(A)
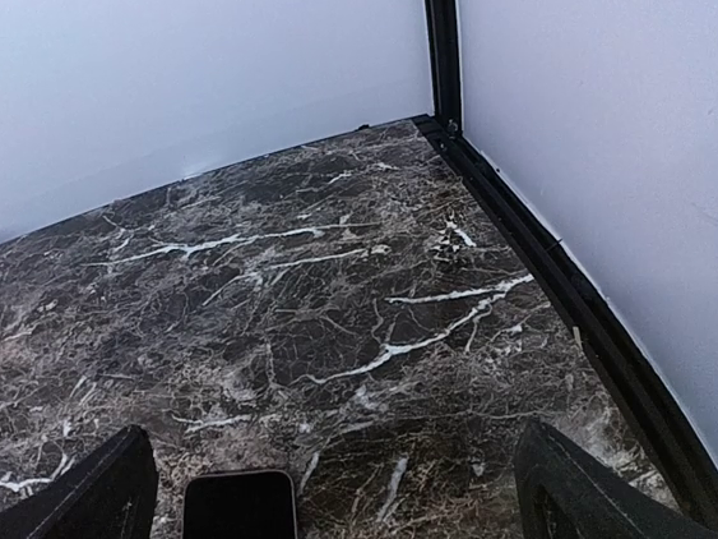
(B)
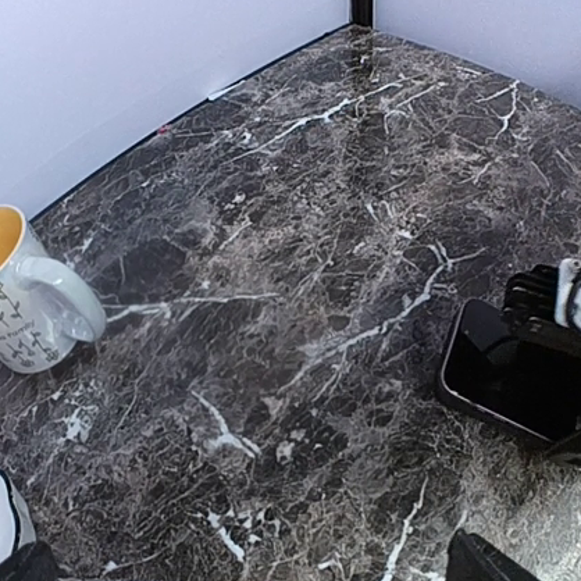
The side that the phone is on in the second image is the right.
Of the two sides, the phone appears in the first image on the left.
